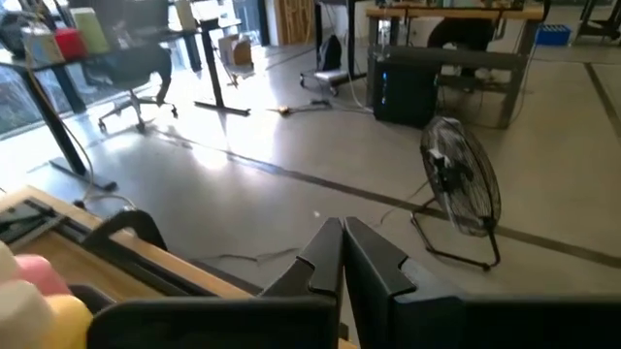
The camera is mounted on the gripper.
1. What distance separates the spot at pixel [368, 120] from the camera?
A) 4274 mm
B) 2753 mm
B
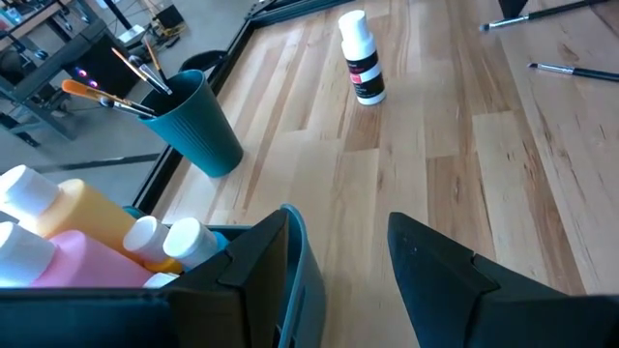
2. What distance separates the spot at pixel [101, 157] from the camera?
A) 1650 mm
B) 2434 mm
B
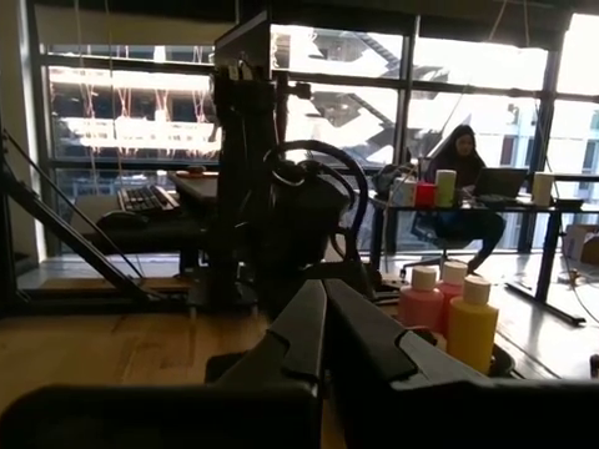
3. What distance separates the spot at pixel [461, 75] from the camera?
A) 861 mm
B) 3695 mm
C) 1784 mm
B
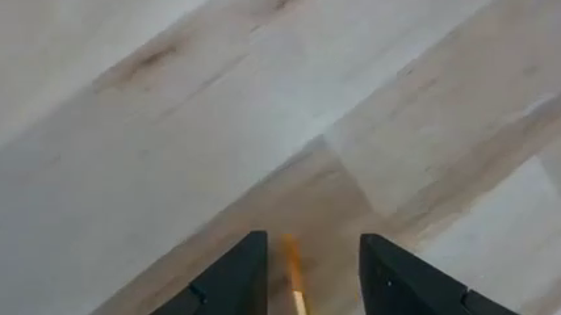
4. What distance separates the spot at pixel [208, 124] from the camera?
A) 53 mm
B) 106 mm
B
